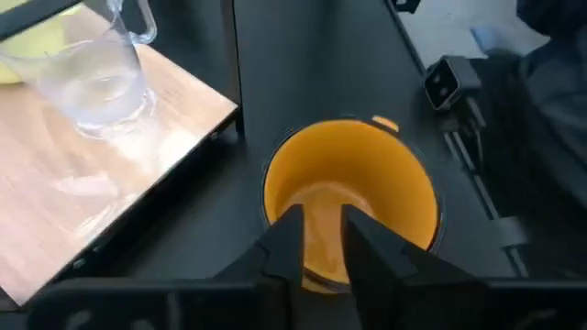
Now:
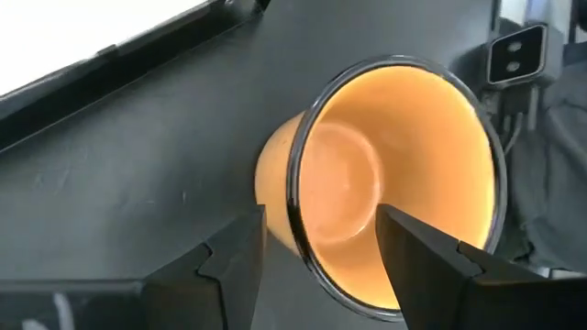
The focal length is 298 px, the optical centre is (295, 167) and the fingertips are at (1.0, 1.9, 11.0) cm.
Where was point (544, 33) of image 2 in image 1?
[448, 63]
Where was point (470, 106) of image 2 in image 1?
[383, 132]
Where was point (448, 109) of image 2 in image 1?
[370, 140]
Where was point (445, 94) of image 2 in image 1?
[359, 131]
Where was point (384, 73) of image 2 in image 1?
[302, 136]
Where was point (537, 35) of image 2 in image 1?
[445, 66]
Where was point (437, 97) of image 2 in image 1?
[356, 135]
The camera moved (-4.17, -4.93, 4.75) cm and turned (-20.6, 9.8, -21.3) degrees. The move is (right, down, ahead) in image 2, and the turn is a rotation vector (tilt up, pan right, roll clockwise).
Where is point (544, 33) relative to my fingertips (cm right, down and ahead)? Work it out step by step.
In image 1: (448, 63)
Lens distortion: small
Without the rotation = (448, 63) rotated by (20.6, -9.8, 21.3) degrees = (458, 4)
Parallax in x = 458 − 544 = -86 px
Pixels from centre = 458 − 295 = 163 px
Depth = (focal length × move right − pixels from centre × move ahead) / parallax = (298 × (-4.17) − 163 × 4.75) / (-86) = (-1242.66 − 774.25) / (-86) = -2016.91 / (-86) = 23.5 cm
Right of the camera ≈ 19.9 cm
Down from the camera ≈ -10.7 cm
From the fingertips = (right, down, depth) − fingertips = (19.9, -10.7, 23.5) − (1.0, 1.9, 11.0) = (18.9, -12.6, 12.5) cm
If I closed now, would that point be between the fingertips? no
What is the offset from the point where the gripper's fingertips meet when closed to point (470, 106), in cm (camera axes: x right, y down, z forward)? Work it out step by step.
In image 1: (383, 132)
Lens distortion: small
Without the rotation = (383, 132) rotated by (20.6, -9.8, 21.3) degrees = (363, 48)
Parallax in x = 363 − 470 = -107 px
Pixels from centre = 363 − 295 = 68 px
Depth = (focal length × move right − pixels from centre × move ahead) / parallax = (298 × (-4.17) − 68 × 4.75) / (-107) = (-1242.66 − 323) / (-107) = -1565.66 / (-107) = 14.6 cm
Right of the camera = (x − centre x) × depth / focal length = (470 − 295) × 14.6 / 298 = 8.6 cm
Down from the camera = (y − centre y) × depth / focal length = (106 − 167) × 14.6 / 298 = -3.0 cm
From the fingertips = (right, down, depth) − fingertips = (8.6, -3.0, 14.6) − (1.0, 1.9, 11.0) = (7.6, -4.9, 3.6) cm
If I closed now, would that point be between the fingertips? no
